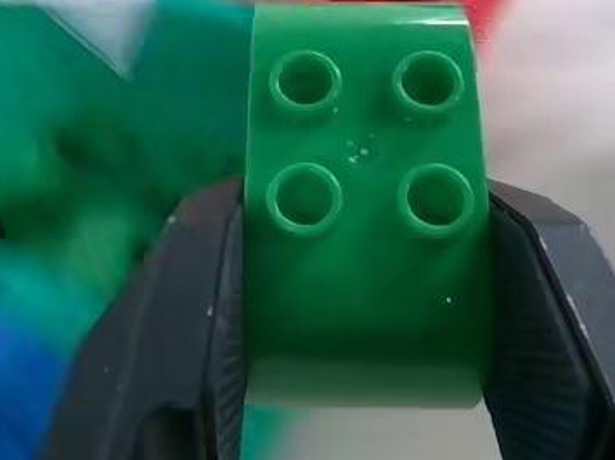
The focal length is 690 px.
1. What width must the gripper clear to close on the green block seen at (369,310)? Use a full sentence.
A grasp on the green block seen at (369,310) requires a jaw opening of about 29 millimetres.
2. What size is the green block seen at (369,310) along its longest edge? Use a full sentence.
The maximum extent of the green block seen at (369,310) is roughly 52 millimetres.
3. What's the z-distance of the green block seen at (369,310) from the camera? Use a full sentence.
In camera coordinates, the green block seen at (369,310) has a depth of 79 millimetres.
